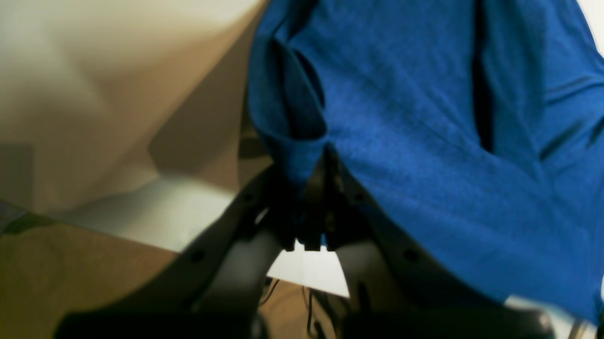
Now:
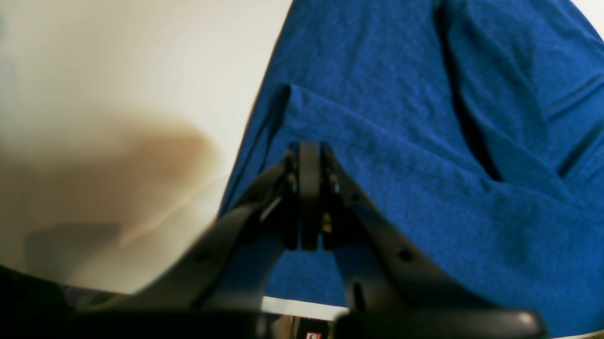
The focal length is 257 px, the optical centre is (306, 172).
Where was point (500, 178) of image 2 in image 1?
[493, 150]
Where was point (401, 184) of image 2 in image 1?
[409, 137]
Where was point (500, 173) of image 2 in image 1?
[495, 146]
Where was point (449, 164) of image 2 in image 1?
[455, 127]
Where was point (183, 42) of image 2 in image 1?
out of view
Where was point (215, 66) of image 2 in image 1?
out of view
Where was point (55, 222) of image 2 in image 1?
out of view
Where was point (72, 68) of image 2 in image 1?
out of view
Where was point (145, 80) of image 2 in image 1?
out of view
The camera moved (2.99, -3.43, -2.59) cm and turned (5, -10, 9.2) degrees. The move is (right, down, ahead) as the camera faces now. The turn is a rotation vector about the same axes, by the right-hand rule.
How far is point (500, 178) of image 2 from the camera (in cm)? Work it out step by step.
Same point in image 1: (493, 150)
Lens distortion: small
Without the rotation = (493, 150) rotated by (-5, 10, -9.2) degrees = (564, 133)
Parallax in x = 564 - 500 = 64 px
Pixels from centre = 564 - 306 = 258 px
Depth = (focal length * move right - pixels from centre * move ahead) / parallax = (257 * 2.99 - 258 * (-2.59)) / 64 = (768.43 - (-668.22)) / 64 = 1436.65 / 64 = 22.4 cm
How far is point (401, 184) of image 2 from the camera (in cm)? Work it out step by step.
Same point in image 1: (409, 137)
Lens distortion: small
Without the rotation = (409, 137) rotated by (-5, 10, -9.2) degrees = (458, 137)
Parallax in x = 458 - 401 = 57 px
Pixels from centre = 458 - 306 = 152 px
Depth = (focal length * move right - pixels from centre * move ahead) / parallax = (257 * 2.99 - 152 * (-2.59)) / 57 = (768.43 - (-393.68)) / 57 = 1162.11 / 57 = 20.4 cm
